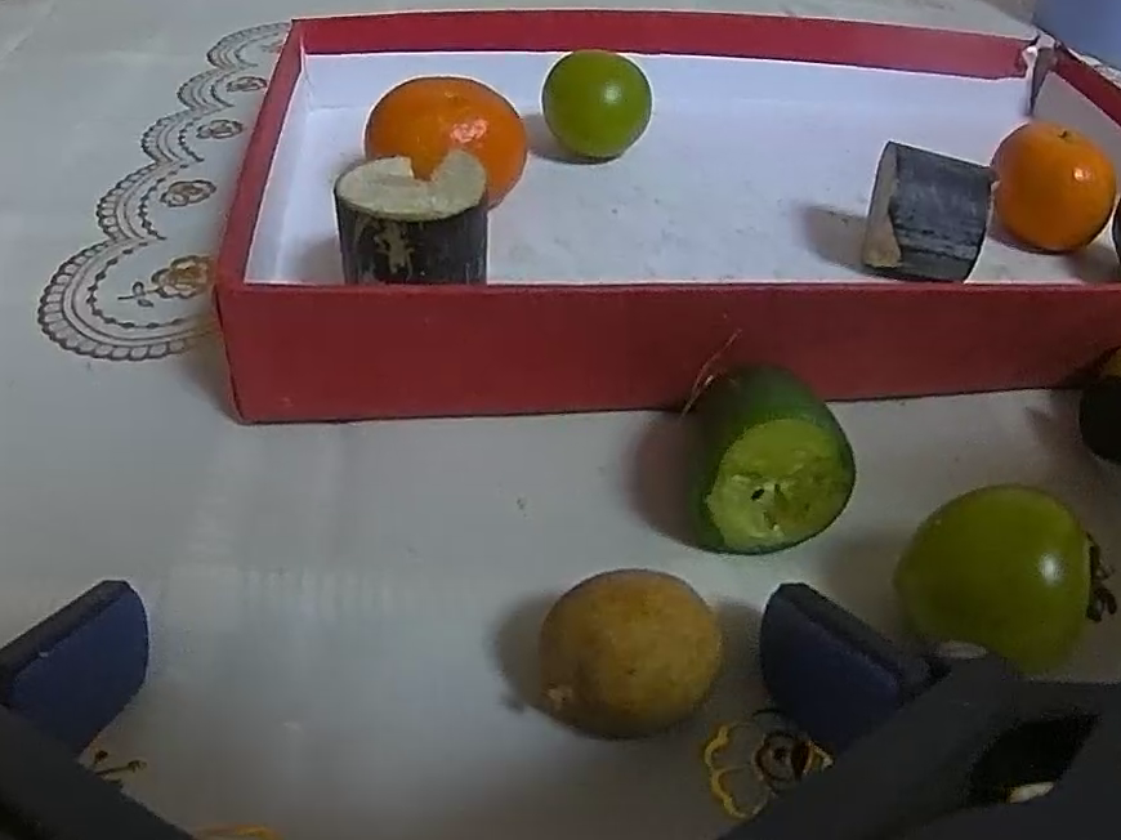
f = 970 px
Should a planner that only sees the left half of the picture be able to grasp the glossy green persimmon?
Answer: no
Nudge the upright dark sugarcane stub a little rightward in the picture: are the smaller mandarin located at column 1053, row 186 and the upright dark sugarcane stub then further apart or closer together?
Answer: closer together
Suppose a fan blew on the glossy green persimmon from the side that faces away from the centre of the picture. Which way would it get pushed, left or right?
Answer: left
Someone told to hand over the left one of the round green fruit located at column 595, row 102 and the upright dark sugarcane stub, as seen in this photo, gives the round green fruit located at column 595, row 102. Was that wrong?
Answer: yes
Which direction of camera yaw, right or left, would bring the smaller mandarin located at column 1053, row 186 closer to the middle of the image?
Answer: right
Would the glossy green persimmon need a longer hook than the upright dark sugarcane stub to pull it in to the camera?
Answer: no
